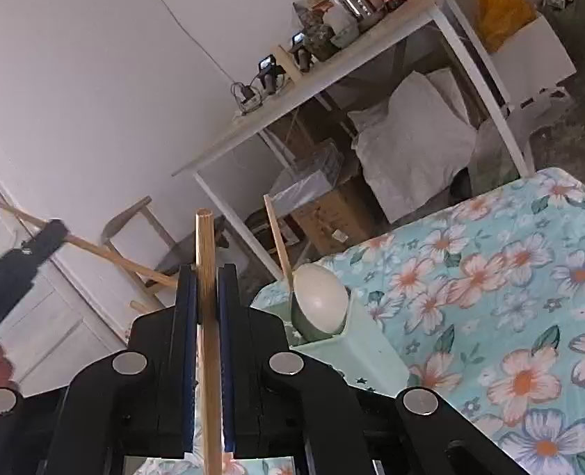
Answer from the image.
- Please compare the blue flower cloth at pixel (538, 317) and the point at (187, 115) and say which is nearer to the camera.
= blue flower cloth at pixel (538, 317)
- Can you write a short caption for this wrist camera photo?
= Utensil holder on a floral tablecloth
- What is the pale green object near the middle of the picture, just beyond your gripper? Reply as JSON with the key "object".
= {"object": "utensil holder"}
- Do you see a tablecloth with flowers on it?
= Yes
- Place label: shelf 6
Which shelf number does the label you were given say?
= 6
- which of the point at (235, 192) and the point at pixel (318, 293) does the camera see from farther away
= point at (235, 192)
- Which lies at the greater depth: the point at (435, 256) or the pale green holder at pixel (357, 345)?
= point at (435, 256)
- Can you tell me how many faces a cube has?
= Six faces
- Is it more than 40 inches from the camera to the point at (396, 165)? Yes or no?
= yes
